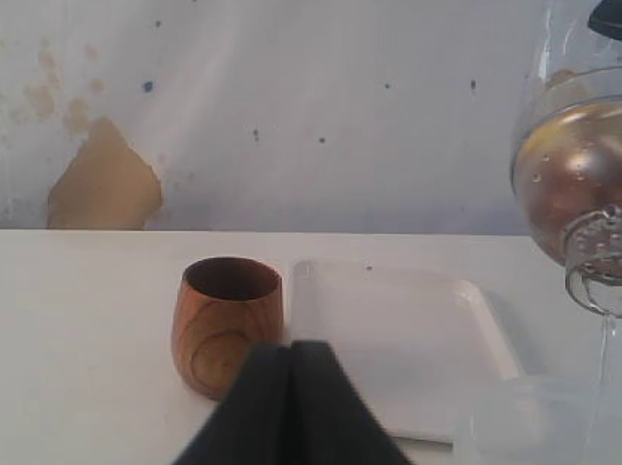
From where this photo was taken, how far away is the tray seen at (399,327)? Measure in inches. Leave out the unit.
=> 20.4
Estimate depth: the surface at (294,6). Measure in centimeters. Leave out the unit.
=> 58.8
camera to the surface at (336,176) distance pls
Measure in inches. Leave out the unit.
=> 26.1
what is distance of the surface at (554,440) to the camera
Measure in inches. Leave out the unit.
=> 16.1
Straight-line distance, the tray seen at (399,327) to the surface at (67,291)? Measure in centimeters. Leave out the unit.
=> 23.3
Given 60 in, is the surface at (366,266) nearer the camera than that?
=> yep
